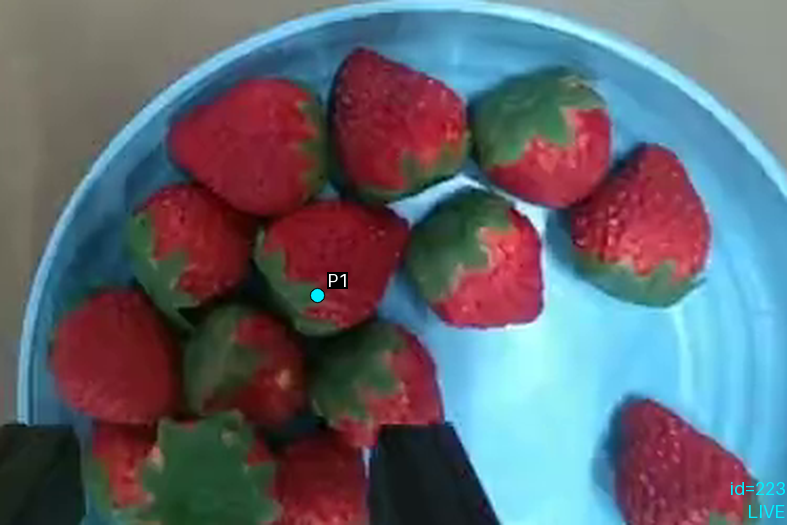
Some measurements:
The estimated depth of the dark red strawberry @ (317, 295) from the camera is 18.3 cm.
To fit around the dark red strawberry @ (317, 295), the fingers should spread 3.6 cm.
